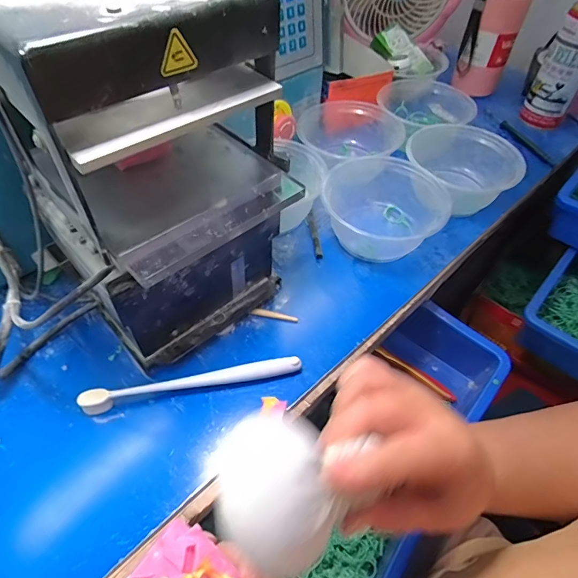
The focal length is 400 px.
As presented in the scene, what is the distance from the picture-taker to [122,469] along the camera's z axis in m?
0.310

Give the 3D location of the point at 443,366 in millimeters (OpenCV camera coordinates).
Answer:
(202, 102, 528)

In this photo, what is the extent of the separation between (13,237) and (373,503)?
14.70 inches

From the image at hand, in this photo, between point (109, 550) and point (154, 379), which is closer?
point (109, 550)

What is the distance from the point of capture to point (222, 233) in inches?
10.10

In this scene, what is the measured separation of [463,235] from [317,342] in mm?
237

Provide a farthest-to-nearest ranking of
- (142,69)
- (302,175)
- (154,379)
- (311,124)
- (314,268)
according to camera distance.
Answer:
(311,124), (302,175), (314,268), (154,379), (142,69)

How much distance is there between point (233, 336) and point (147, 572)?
207 mm

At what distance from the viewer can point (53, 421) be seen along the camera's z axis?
1.083ft

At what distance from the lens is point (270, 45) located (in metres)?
0.243

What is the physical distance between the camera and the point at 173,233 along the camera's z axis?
0.257m

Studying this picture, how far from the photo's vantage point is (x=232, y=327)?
0.393m

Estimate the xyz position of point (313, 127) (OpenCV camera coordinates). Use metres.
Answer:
(0.034, -0.227, 0.568)

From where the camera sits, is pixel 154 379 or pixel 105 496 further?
pixel 154 379

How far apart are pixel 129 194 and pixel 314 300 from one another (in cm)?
20.9

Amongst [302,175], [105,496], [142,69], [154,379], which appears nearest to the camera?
[142,69]

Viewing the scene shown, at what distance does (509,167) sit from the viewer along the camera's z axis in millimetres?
498

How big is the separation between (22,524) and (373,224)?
0.430 m

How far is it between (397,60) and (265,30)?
1.657 ft

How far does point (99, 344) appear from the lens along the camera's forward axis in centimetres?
37.8

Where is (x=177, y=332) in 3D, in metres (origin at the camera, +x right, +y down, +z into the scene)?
(-0.099, 0.039, 0.361)

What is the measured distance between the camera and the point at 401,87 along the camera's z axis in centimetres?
62.2

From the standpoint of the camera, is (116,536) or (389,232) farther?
(389,232)
